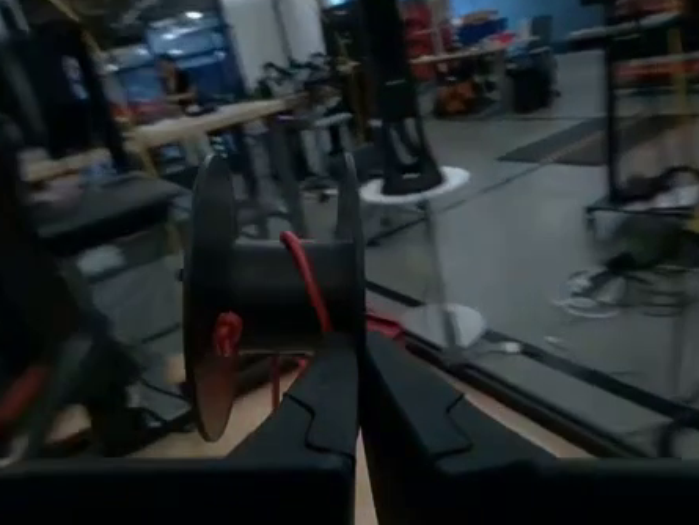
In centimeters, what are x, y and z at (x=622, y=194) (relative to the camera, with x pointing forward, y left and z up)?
(273.3, -139.8, 35.1)

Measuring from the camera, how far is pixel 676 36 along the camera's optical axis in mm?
2151

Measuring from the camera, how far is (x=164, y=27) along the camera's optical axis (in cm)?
473.4

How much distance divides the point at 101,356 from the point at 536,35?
5.46 meters

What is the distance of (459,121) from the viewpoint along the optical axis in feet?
18.75

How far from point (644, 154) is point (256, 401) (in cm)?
339.0

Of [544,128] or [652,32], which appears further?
[544,128]

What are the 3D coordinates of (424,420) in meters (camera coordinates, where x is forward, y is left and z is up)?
(0.068, -0.010, -0.021)

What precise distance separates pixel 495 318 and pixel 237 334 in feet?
7.11

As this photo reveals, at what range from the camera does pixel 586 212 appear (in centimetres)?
291.5

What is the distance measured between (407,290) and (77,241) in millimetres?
1811

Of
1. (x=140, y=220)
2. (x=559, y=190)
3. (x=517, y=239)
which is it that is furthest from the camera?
(x=559, y=190)

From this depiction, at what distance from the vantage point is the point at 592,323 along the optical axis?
6.610ft

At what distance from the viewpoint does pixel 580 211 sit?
3.01 metres

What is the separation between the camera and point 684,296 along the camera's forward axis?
206.8 centimetres

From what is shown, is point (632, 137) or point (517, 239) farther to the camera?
point (632, 137)

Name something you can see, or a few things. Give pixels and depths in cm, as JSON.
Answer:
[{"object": "black spool", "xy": [272, 286], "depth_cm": 12.0}]

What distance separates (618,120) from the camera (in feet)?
8.88
